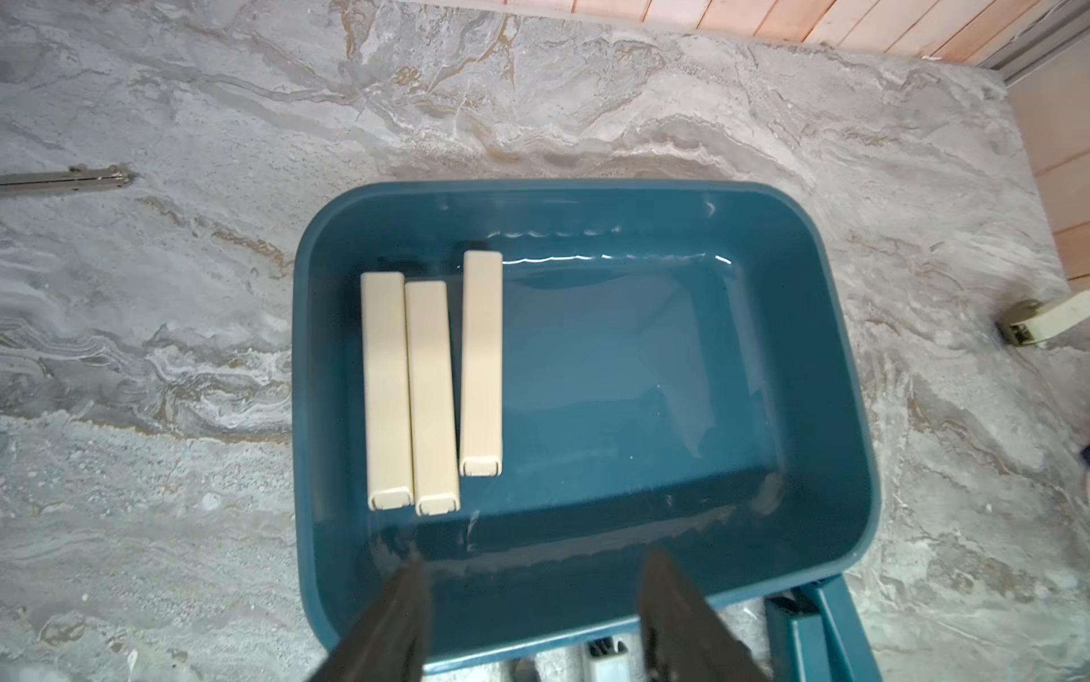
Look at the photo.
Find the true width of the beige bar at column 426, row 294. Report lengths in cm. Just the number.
2.6
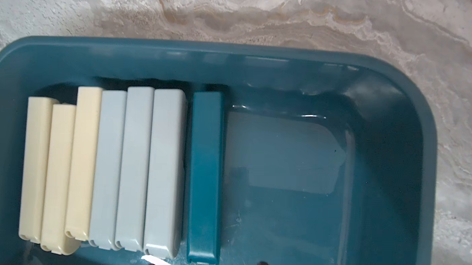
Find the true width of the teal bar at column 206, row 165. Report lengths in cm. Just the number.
2.7
